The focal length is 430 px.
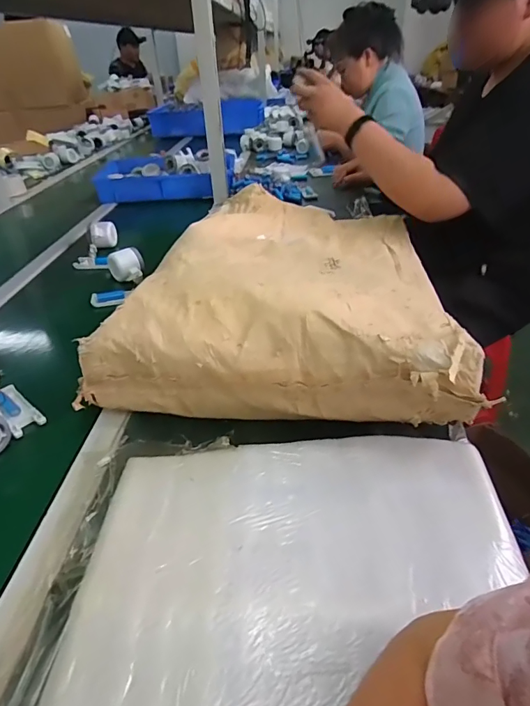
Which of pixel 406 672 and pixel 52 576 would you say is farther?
pixel 52 576

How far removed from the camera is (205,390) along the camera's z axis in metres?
0.49

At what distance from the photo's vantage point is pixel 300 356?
46.3cm

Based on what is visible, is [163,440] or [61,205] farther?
[61,205]

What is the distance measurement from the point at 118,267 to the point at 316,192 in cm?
69.2

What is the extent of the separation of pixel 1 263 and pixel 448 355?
133.5 centimetres

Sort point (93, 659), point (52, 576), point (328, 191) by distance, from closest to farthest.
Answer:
point (93, 659), point (52, 576), point (328, 191)

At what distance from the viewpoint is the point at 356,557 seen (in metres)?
0.38

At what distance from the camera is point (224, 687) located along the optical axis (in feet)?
1.01

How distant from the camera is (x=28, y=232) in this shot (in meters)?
1.43

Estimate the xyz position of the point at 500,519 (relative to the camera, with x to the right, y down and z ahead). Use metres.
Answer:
(0.224, 0.159, 0.411)

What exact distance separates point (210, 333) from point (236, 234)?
412 millimetres

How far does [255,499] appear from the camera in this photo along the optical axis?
0.42 meters

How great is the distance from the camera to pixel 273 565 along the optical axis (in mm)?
377

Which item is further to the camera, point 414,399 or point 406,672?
point 414,399

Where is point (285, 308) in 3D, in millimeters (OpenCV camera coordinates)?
(23, -50, 478)

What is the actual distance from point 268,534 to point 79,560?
172 mm

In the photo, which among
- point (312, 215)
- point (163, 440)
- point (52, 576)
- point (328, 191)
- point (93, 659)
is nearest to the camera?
point (93, 659)

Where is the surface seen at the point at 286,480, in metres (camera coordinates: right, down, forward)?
(0.022, 0.130, 0.439)

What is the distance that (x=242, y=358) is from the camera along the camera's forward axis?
1.544 ft

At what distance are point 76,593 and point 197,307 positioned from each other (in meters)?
0.30

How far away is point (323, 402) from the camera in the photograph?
47.3 centimetres

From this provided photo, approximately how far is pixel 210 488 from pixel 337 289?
10.78 inches
